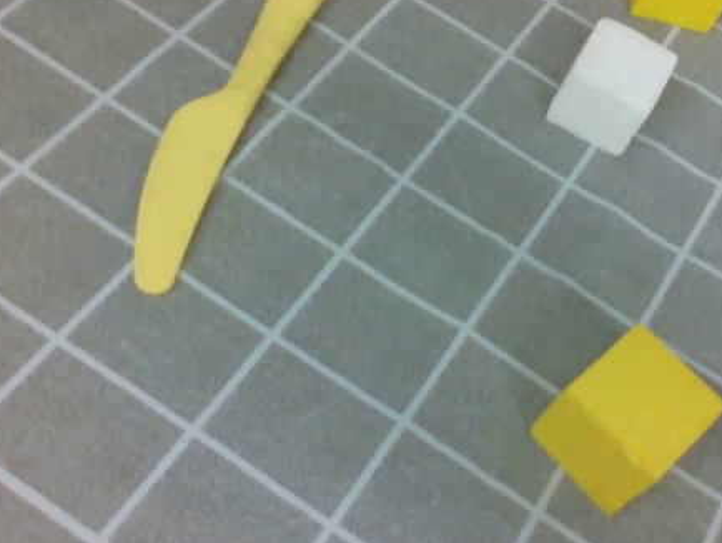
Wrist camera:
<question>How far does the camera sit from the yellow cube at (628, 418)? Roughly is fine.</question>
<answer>The yellow cube at (628, 418) sits about 0.28m away.</answer>
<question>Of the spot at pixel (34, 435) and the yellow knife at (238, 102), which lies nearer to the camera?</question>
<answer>The spot at pixel (34, 435), I think.</answer>
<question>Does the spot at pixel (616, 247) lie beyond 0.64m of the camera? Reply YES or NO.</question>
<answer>NO.</answer>
